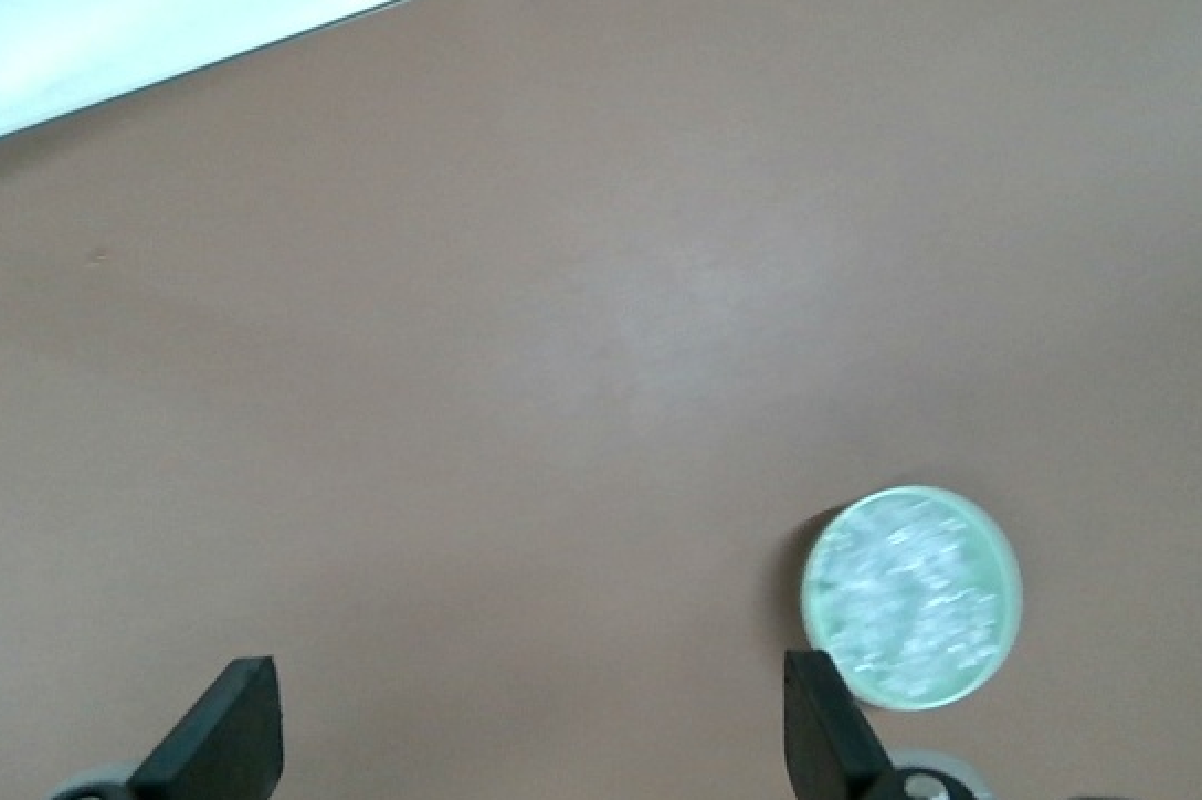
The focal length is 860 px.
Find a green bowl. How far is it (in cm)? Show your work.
Position in the image: (911, 584)
Edge pixels: (840, 510), (985, 680)
Size in the image = sqrt((985 - 840)^2 + (680 - 510)^2) = 223 px
True size ≈ 13.5 cm
Distance = focal length * true size / size in the image = 860 * 13.5 / 223 = 52.1 cm
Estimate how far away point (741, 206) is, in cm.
59.5
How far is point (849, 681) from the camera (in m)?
0.525
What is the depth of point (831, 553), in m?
0.538
